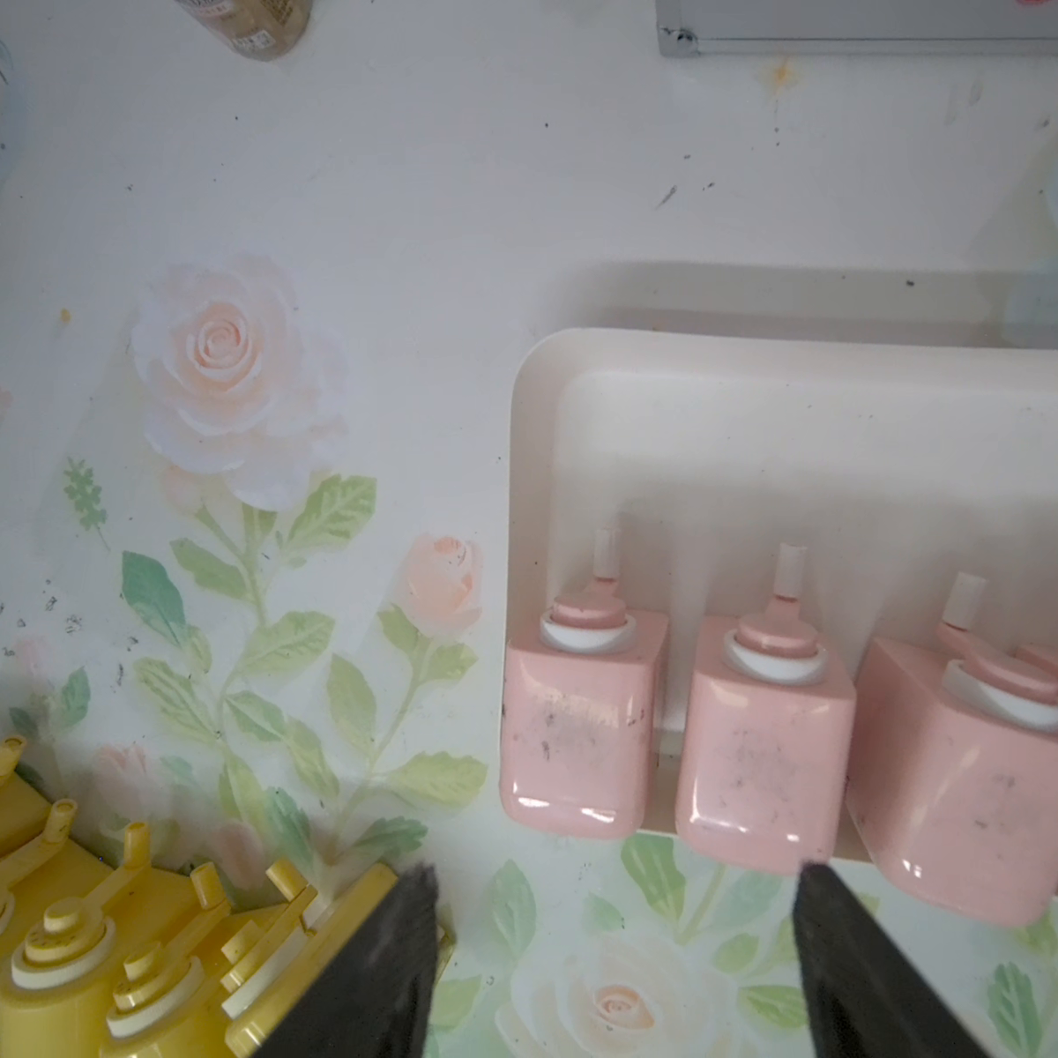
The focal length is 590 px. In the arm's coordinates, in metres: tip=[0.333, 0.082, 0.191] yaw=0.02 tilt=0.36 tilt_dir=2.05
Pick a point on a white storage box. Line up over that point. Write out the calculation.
White storage box: at (883, 439)
Where the gripper would land: (684, 610)
Offset right in the image ≈ 0.081 m
Offset up in the image ≈ 0.073 m
Image right, in the arm's axes = (cos(yaw), sin(yaw)) = (cos(0.02), sin(0.02)) = (1.000, 0.020)
Image up, in the arm's axes = (-sin(yaw), cos(yaw)) = (-0.020, 1.000)
Move = offset right × image right + offset up × image up = 0.081 × (1.000, 0.020) + 0.073 × (-0.020, 1.000) = (0.080, 0.075) m
New position = tip + move = (0.333, 0.082) + (0.080, 0.075) = (0.413, 0.157) m
Distance to move = √(0.080² + 0.075²) = 0.110 m
Already lined up (within 0.02 m)? 0.110 ≥ 0.02, so no
